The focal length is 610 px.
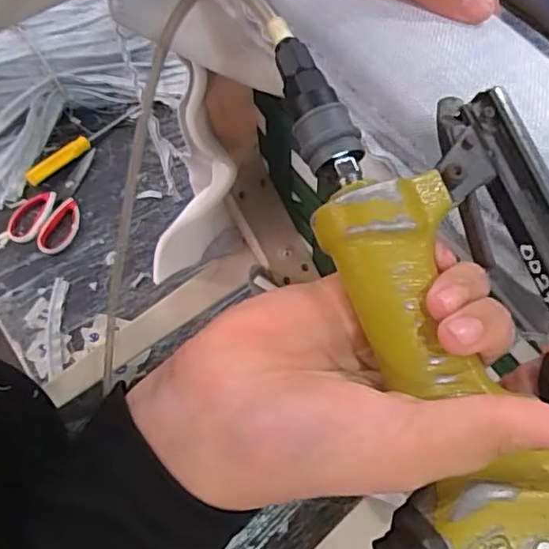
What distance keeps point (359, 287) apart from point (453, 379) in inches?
1.99

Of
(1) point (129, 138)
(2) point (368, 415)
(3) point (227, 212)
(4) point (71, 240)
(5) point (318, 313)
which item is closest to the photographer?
(2) point (368, 415)

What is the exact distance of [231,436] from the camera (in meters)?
0.21

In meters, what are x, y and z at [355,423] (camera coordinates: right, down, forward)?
(0.027, 0.050, 0.208)

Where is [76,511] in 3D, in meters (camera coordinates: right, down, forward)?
(-0.080, 0.096, 0.244)

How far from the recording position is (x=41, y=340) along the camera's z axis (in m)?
0.85

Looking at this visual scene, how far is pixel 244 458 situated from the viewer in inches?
8.28

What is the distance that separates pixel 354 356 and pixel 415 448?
5.5 centimetres

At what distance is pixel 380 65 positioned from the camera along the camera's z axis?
33.3cm

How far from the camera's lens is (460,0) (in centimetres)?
34.3

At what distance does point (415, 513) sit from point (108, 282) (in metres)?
0.75

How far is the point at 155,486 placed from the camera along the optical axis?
22.5cm

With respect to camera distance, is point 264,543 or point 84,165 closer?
point 264,543

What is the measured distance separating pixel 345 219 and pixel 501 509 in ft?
0.39

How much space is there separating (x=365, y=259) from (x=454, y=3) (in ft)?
0.63

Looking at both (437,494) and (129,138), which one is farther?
(129,138)

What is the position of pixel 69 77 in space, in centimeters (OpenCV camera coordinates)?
(-34.4, -32.9, 99.9)

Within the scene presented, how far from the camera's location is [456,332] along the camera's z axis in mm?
223

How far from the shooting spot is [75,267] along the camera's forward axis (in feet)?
3.00

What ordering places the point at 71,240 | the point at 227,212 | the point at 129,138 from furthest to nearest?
the point at 129,138
the point at 71,240
the point at 227,212

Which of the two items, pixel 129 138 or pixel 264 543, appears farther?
pixel 129 138

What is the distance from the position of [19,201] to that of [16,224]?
40mm

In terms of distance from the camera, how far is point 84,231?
950mm
